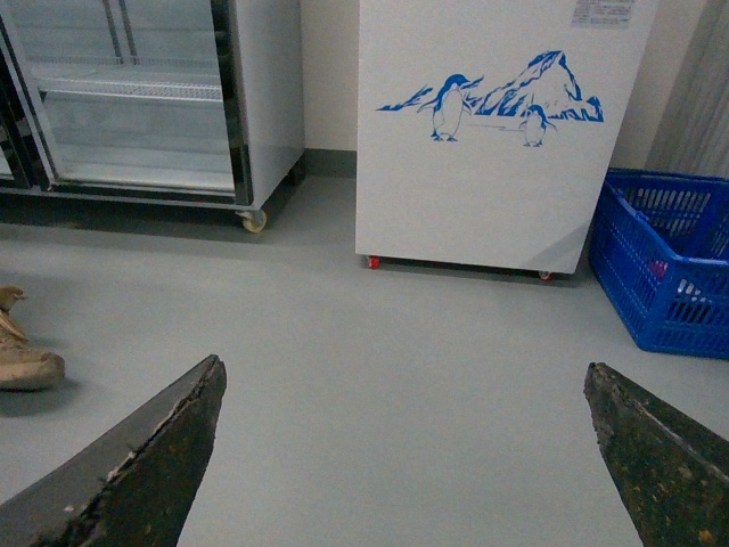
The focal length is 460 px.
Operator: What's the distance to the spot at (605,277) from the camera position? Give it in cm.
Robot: 97.2 centimetres
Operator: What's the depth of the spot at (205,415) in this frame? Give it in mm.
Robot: 88 millimetres
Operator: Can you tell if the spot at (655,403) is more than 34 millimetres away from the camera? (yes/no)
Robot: yes
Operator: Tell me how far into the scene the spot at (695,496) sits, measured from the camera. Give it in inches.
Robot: 2.8 inches
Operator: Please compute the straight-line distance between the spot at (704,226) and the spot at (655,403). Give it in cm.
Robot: 122.0 centimetres
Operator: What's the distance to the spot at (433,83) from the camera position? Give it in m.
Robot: 0.844 metres
